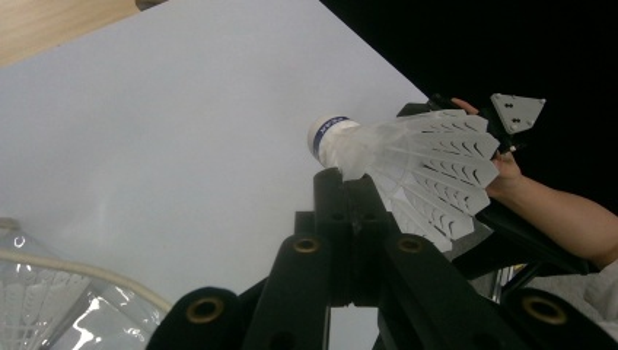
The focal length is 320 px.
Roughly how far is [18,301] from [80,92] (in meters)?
0.222

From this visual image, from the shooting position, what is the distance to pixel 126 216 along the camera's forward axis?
31.6 centimetres

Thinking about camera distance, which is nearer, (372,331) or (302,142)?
(372,331)

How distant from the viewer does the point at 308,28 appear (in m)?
0.541

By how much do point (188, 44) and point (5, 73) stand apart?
19.5cm

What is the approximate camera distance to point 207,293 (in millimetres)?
60

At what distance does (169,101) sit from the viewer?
38.4 cm

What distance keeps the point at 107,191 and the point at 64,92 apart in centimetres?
12.2

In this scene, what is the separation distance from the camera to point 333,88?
510 millimetres

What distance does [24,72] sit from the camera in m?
0.327

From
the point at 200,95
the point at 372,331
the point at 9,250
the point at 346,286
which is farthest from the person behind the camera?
the point at 200,95

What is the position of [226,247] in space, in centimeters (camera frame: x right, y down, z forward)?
(-9.0, 7.8, 34.5)

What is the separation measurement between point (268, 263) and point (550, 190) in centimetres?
45.5

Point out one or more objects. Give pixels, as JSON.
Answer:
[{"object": "shuttlecock", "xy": [408, 166]}]

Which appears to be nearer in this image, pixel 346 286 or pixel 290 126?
pixel 346 286

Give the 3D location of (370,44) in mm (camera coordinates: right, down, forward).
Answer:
(132, -280, 675)

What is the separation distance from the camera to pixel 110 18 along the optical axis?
15.58 inches

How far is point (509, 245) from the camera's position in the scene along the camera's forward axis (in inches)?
23.35
